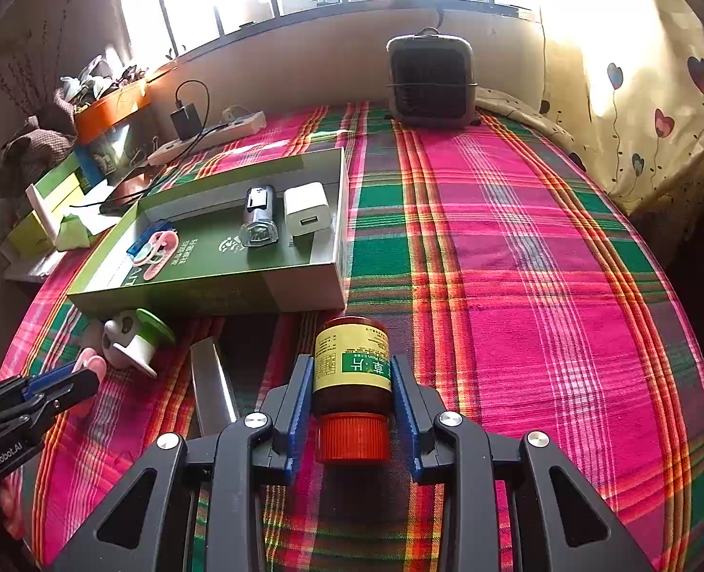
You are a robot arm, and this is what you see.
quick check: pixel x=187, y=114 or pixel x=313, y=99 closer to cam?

Pixel x=187, y=114

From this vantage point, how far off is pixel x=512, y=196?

Roughly 21.9cm

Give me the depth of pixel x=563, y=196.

Roughly 21.3cm

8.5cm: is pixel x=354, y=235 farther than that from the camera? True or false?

True

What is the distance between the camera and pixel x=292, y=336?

Roughly 15.7cm

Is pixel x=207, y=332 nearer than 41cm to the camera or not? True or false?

True

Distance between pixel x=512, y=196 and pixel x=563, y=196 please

Roughly 5.8cm

